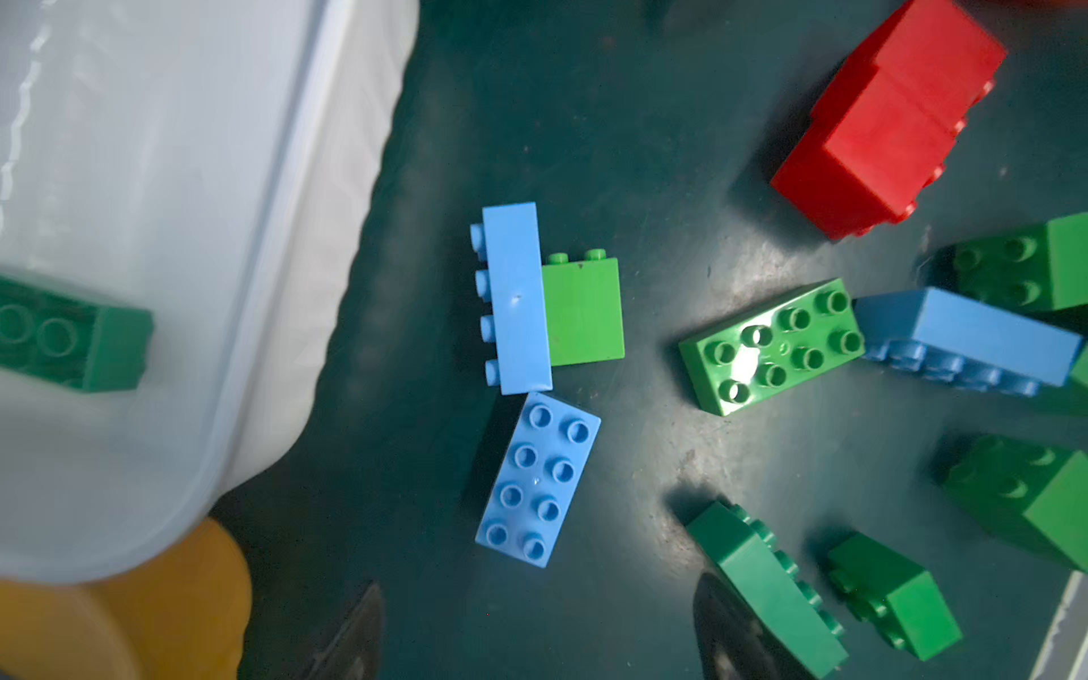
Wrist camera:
**Question:** Looking at this photo, what's the depth of the small green brick located at (783, 343)?
**Answer:** About 6 in.

**Question:** Before the grasp: does the small green brick located at (783, 343) fit within a 2.6 in grip aperture?
**Answer:** Yes.

